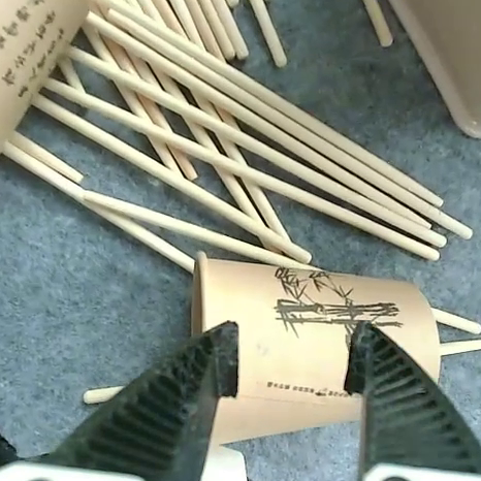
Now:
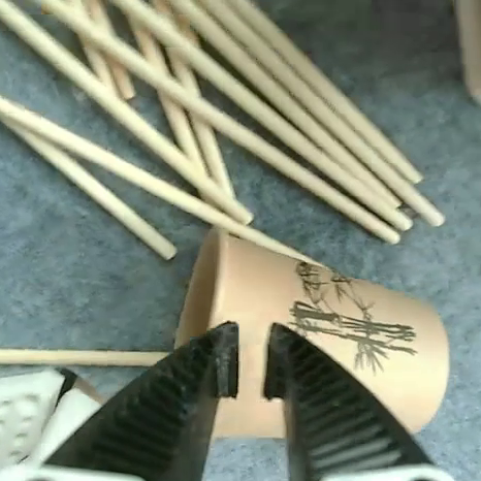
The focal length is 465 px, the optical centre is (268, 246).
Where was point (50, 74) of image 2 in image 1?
[127, 171]
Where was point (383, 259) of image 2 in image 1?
[430, 276]
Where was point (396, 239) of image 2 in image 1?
[437, 256]
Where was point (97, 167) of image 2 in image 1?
[171, 235]
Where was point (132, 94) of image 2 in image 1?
[196, 175]
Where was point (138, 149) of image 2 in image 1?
[207, 217]
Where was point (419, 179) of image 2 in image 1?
[441, 202]
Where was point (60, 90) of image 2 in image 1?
[137, 182]
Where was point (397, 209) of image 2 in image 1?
[430, 229]
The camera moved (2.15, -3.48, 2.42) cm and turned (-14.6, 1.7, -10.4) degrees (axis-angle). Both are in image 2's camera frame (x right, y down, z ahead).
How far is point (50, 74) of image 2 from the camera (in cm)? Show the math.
In image 1: (127, 171)
Lens distortion: small
With the camera's turn undone = (127, 171) rotated by (14.6, -1.7, 10.4) degrees = (128, 11)
Parallax in x = 128 - 50 = 78 px
Pixels from centre = 128 - 268 = -140 px
Depth = (focal length * move right - pixels from centre * move ahead) / parallax = (465 * 2.15 - (-140) * 2.42) / 78 = (999.75 - (-338.8)) / 78 = 1338.55 / 78 = 17.2 cm
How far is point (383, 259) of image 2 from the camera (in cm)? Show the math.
In image 1: (430, 276)
Lens distortion: small
With the camera's turn undone = (430, 276) rotated by (14.6, -1.7, 10.4) degrees = (419, 185)
Parallax in y = 185 - 259 = -74 px
Pixels from centre = 185 - 246 = -61 px
Depth = (focal length * move down - pixels from centre * move ahead) / parallax = (465 * (-3.48) - (-61) * 2.42) / (-74) = (-1618.2 - (-147.62)) / (-74) = -1470.58 / (-74) = 19.9 cm
